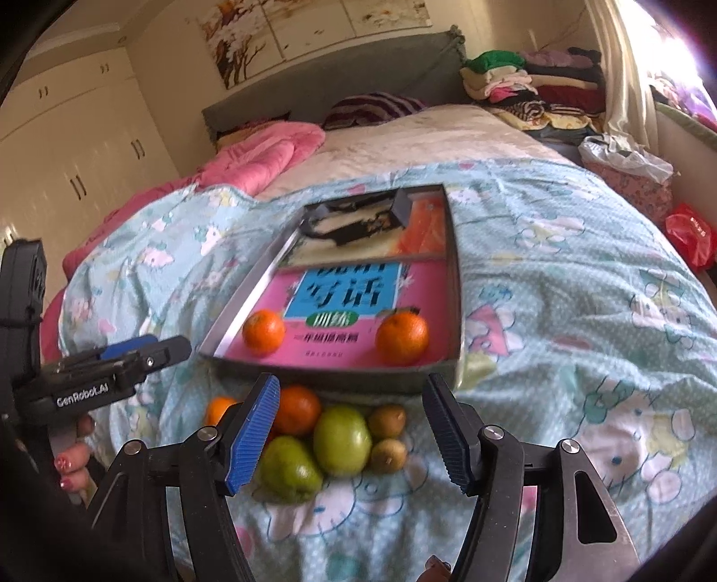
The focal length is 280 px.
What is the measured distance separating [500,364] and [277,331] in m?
0.18

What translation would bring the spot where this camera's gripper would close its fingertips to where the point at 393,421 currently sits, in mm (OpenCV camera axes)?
(25, 38, 40)

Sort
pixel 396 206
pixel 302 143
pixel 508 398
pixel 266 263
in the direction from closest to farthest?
pixel 508 398, pixel 396 206, pixel 266 263, pixel 302 143

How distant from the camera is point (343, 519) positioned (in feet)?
0.45

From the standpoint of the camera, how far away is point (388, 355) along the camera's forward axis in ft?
0.61

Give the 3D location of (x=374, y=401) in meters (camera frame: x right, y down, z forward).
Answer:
(0.015, 0.067, 0.189)

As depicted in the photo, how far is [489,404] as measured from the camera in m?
0.15

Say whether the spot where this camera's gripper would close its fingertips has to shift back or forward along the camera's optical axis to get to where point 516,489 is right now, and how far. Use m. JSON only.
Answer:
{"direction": "back", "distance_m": 0.081}

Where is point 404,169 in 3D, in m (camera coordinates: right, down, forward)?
(0.098, -0.268, 0.485)

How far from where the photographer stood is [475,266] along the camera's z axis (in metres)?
0.26

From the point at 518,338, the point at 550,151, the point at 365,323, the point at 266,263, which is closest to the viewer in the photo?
the point at 518,338

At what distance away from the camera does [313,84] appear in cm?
153.9

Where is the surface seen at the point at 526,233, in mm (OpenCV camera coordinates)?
(198, -84, 265)

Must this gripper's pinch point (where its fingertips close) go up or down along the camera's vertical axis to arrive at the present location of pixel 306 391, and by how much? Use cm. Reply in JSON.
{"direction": "down", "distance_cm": 2.4}

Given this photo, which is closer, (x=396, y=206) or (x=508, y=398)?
(x=508, y=398)

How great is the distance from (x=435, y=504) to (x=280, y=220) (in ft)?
1.62

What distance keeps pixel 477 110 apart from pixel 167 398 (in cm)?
156.7

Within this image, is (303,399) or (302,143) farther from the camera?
(302,143)

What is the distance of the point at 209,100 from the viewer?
1.78m

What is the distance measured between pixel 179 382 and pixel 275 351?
12.5cm

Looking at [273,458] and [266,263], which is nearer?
[273,458]

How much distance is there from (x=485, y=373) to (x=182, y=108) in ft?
10.37

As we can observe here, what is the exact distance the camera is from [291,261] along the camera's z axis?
1.121 feet

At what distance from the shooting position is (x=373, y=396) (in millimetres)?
192

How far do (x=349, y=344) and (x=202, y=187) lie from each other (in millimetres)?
687

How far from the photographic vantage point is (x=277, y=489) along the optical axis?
0.479 feet

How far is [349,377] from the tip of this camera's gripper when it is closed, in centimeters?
5.0
